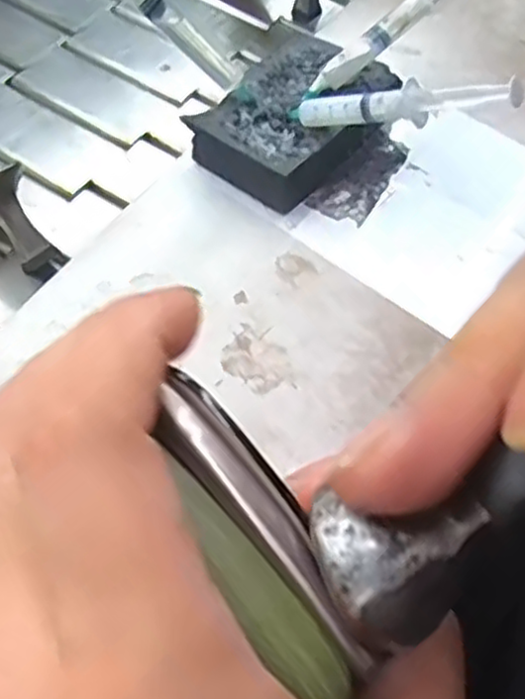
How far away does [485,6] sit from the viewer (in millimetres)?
585

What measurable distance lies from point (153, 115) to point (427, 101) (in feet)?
0.852

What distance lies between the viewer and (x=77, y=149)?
550 mm

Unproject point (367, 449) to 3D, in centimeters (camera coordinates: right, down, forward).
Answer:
(1.6, 1.5, 11.0)

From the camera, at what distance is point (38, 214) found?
20.22 inches

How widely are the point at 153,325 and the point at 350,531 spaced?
4.8 centimetres

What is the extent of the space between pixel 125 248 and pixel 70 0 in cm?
34.2

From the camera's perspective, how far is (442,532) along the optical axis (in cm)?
11.5

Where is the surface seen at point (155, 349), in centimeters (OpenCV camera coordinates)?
(-1.8, 0.0, 12.7)

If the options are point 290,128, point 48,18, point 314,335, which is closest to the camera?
point 314,335

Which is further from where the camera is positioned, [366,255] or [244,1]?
[244,1]

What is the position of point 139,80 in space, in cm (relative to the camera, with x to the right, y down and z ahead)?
(-10.2, -22.1, 59.4)

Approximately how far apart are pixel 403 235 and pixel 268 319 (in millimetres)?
108

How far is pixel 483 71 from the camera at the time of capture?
535 millimetres

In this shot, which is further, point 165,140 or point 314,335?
point 165,140

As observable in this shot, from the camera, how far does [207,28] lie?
0.639 meters

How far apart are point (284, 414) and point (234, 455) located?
252 millimetres

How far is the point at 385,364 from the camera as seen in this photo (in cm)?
39.9

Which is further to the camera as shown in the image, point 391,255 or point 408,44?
point 408,44

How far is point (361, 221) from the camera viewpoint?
0.454m

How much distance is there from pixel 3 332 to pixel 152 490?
12.61 inches

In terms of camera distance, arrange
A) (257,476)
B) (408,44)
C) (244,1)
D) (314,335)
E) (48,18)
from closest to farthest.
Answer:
(257,476) < (314,335) < (408,44) < (48,18) < (244,1)

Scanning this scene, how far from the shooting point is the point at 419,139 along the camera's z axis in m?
0.488
